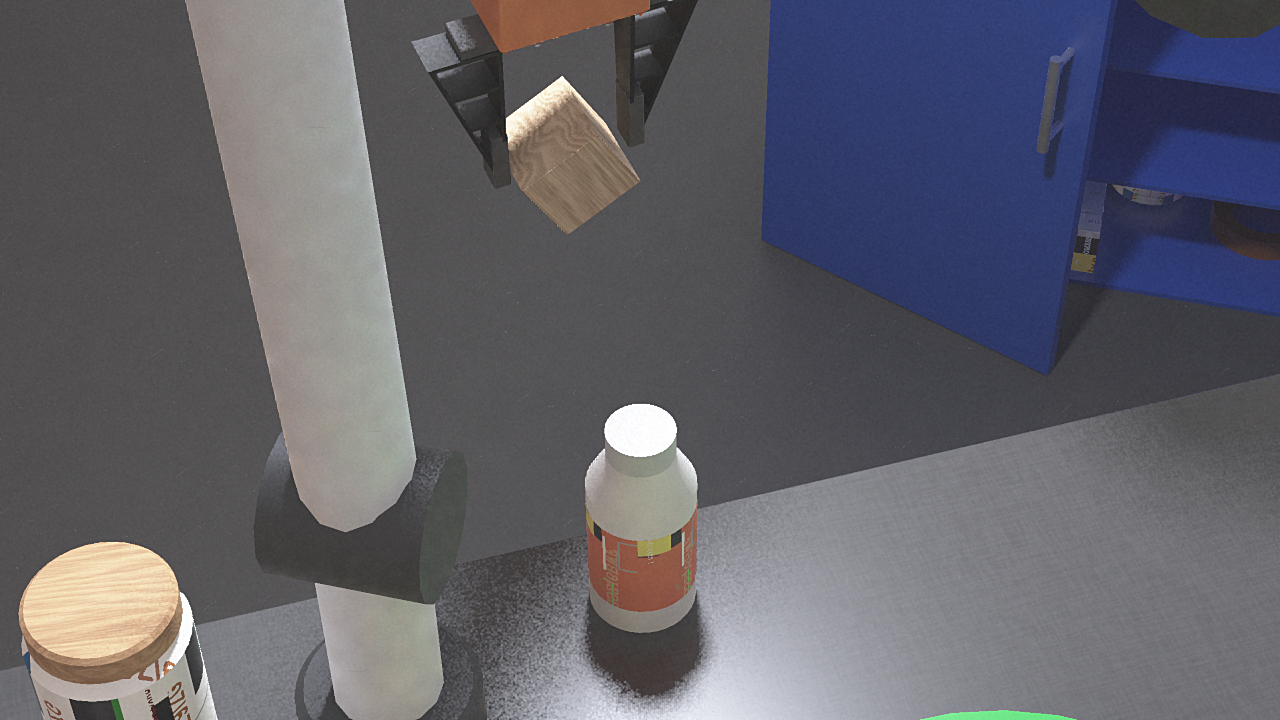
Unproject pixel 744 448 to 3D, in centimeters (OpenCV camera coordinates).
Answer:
(10.2, 8.7, 220.4)

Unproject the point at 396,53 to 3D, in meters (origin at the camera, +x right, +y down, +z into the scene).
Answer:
(-0.286, -0.360, 2.650)

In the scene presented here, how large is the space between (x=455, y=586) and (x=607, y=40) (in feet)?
5.629

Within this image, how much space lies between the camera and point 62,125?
256.2 centimetres

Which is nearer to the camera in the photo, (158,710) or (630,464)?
(158,710)

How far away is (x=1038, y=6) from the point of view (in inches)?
78.35

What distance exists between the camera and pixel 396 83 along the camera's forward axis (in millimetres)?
2610

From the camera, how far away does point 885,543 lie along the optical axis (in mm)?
1032

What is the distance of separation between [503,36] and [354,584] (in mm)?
270

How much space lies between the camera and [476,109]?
1.048 m

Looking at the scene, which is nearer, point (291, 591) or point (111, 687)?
point (111, 687)

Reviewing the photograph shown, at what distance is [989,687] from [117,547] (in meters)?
0.376

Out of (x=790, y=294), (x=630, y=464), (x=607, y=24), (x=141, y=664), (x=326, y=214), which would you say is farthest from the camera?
(x=790, y=294)

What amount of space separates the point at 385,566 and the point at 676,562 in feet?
0.581

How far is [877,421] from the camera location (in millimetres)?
2228

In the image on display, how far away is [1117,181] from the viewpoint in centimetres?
225.6

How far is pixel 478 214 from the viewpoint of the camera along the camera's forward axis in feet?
8.035
